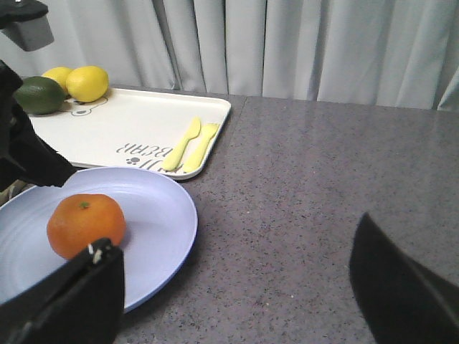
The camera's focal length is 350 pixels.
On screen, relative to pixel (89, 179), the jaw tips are lower.
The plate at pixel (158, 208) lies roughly 0.325 meters from the fingertips.
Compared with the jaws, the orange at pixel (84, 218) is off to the left.
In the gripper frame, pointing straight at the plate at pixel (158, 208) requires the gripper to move down.
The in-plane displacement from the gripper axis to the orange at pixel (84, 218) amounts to 0.141 meters to the left and 0.097 meters down.
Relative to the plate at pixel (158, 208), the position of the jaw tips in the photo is lower.
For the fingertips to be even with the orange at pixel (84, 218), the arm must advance 0.201 meters.
